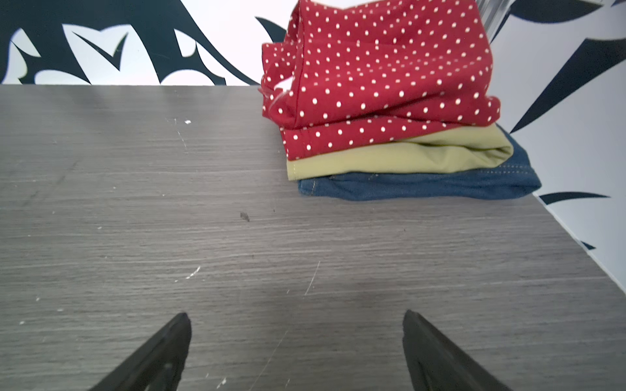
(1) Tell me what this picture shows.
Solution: A stack of folded fabric items in red polka dot, olive green and blue denim sits at the back of a wood-grain table, with two dark gripper fingers at the bottom and a black-and-white patterned backdrop behind.
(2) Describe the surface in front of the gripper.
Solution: It is a grey-brown wood-grain tabletop with some scratches and small specks.
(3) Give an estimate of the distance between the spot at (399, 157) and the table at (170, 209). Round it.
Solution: About 0.21 m.
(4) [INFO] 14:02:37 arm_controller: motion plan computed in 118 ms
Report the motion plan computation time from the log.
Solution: 118 ms
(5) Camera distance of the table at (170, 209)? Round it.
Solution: About 0.21 m.
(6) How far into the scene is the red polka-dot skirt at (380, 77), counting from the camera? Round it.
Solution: About 0.18 m.
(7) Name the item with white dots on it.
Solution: a folded red cloth or garment
